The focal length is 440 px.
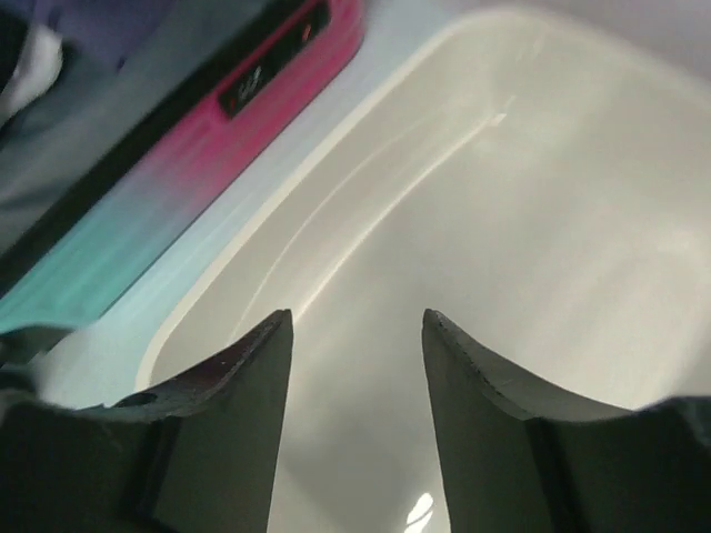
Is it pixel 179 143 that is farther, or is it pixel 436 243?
pixel 436 243

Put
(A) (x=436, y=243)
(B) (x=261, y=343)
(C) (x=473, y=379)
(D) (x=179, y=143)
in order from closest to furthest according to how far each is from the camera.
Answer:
(C) (x=473, y=379)
(B) (x=261, y=343)
(D) (x=179, y=143)
(A) (x=436, y=243)

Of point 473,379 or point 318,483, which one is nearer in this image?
point 473,379

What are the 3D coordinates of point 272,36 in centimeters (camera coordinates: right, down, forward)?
(-5.0, -13.4, 25.8)

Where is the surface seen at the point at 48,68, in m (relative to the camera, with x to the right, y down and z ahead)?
(-0.257, -0.161, 0.361)

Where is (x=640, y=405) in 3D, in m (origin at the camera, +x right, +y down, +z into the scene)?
(0.191, 0.098, 0.285)

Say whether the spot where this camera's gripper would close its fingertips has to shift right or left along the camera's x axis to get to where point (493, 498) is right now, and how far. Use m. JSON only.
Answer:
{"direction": "right", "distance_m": 0.024}

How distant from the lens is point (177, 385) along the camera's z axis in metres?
0.083

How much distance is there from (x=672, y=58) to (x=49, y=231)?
0.385 m

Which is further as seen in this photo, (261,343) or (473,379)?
(261,343)

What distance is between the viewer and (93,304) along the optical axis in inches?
11.91

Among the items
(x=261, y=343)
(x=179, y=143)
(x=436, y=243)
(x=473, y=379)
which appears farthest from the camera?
(x=436, y=243)

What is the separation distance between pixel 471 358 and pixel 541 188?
0.271 m

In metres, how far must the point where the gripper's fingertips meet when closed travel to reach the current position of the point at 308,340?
0.171

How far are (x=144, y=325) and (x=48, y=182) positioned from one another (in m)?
0.140

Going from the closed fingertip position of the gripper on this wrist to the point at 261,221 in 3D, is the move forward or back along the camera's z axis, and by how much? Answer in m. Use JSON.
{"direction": "forward", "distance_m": 0.104}

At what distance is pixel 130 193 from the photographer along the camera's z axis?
25.2cm

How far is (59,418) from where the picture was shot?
4.0cm

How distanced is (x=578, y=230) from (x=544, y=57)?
14.1cm

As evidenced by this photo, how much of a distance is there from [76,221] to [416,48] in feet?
0.948

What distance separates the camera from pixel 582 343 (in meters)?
0.299

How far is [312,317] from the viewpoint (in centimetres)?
31.7

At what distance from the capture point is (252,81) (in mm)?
271

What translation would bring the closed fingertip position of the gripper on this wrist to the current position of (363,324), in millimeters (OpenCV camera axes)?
(6, 29, 164)

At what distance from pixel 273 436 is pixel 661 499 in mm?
97

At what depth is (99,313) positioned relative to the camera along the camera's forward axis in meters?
0.314

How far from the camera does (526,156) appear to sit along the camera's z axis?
13.31 inches
